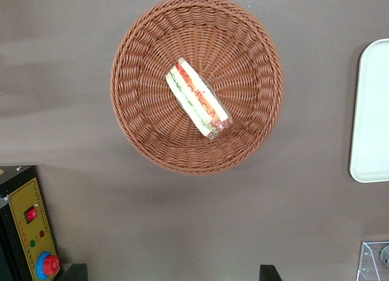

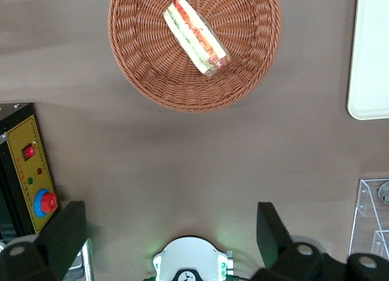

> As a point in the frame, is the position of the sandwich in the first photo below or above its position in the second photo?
below
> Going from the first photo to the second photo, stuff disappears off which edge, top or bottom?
top
